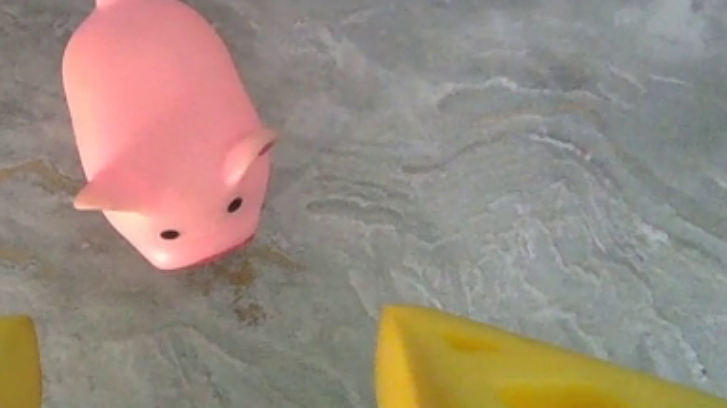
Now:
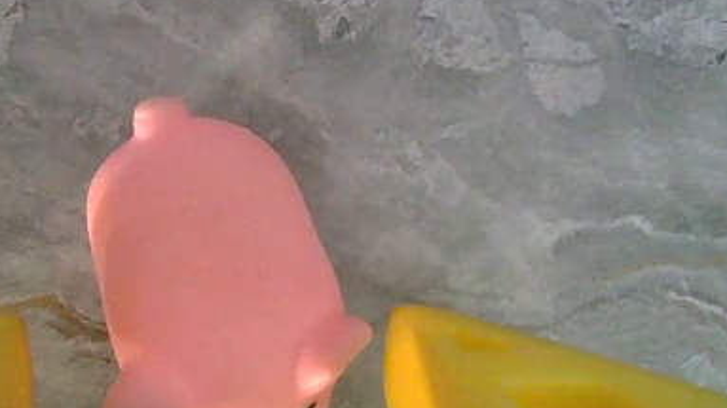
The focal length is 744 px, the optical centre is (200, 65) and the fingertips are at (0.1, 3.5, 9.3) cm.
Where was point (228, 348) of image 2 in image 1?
[170, 151]
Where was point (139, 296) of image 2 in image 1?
[102, 121]
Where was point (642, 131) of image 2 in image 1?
[505, 11]
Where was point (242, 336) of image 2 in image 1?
[182, 147]
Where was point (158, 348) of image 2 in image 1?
[116, 155]
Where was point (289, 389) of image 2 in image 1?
[218, 181]
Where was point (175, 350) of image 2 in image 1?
[129, 155]
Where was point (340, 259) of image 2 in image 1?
[268, 118]
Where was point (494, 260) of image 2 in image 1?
[392, 117]
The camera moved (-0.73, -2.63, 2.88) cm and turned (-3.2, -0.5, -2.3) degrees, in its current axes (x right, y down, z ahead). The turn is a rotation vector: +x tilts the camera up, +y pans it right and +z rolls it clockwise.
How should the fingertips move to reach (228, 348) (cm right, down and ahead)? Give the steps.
Match in image 1: (170, 151)
Lens distortion: small
Without the rotation = (170, 151) rotated by (3.2, 0.5, 2.3) degrees = (174, 108)
Disparity in y = 108 - 348 = -240 px
Pixels from centre = 108 - 65 = 43 px
Depth = (focal length * move down - pixels from centre * move ahead) / disparity = (744 * (-2.63) - 43 * 2.88) / (-240) = (-1956.72 - 123.84) / (-240) = -2080.56 / (-240) = 8.7 cm
Right of the camera = (x - centre x) * depth / focal length = (228 - 200) * 8.7 / 744 = 0.3 cm
Down from the camera = (y - centre y) * depth / focal length = (348 - 65) * 8.7 / 744 = 3.3 cm
From the fingertips = (right, down, depth) - fingertips = (0.3, 3.3, 8.7) - (0.1, 3.5, 9.3) = (0.2, -0.2, -0.6) cm
Between the fingers? yes
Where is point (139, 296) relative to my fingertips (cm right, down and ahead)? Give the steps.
Match in image 1: (102, 121)
Lens distortion: small
Without the rotation = (102, 121) rotated by (3.2, 0.5, 2.3) degrees = (108, 75)
Disparity in y = 75 - 296 = -221 px
Pixels from centre = 75 - 65 = 10 px
Depth = (focal length * move down - pixels from centre * move ahead) / disparity = (744 * (-2.63) - 10 * 2.88) / (-221) = (-1956.72 - 28.8) / (-221) = -1985.52 / (-221) = 9.0 cm
Right of the camera = (x - centre x) * depth / focal length = (139 - 200) * 9.0 / 744 = -0.7 cm
Down from the camera = (y - centre y) * depth / focal length = (296 - 65) * 9.0 / 744 = 2.8 cm
From the fingertips = (right, down, depth) - fingertips = (-0.7, 2.8, 9.0) - (0.1, 3.5, 9.3) = (-0.8, -0.7, -0.3) cm
Between the fingers? yes
